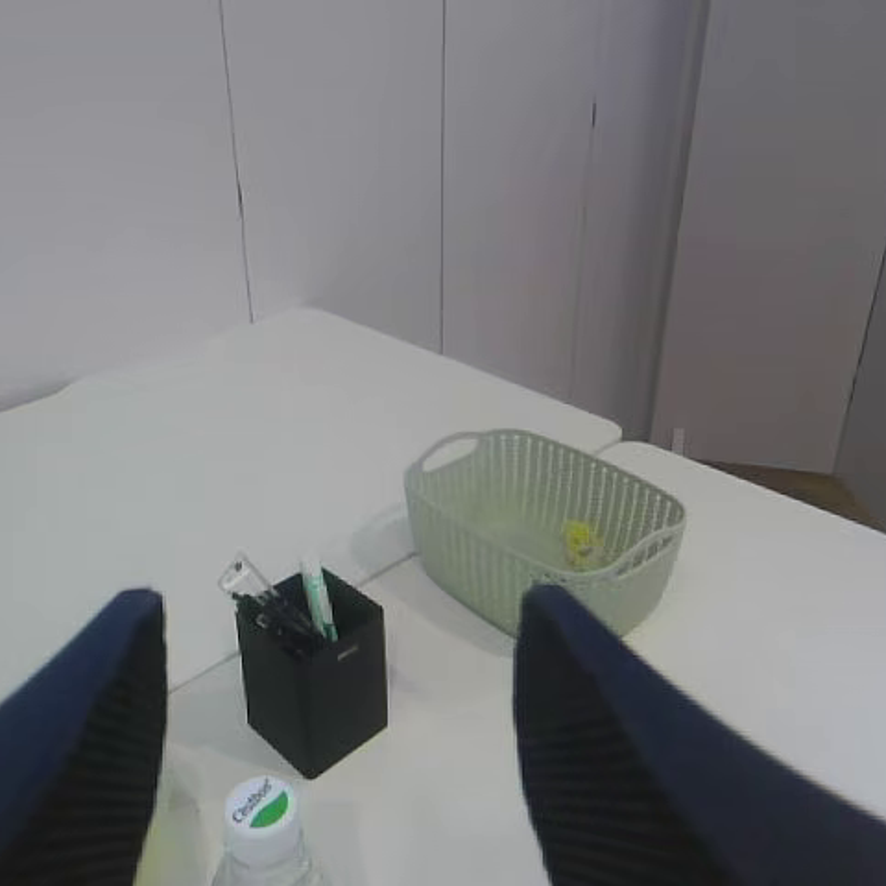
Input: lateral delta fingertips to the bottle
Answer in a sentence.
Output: For the fingers to line up with the bottle, the hand should shift 1.0 inches to the left.
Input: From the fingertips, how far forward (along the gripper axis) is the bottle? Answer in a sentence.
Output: The approach depth from the fingertips to the bottle is about 7.2 inches.
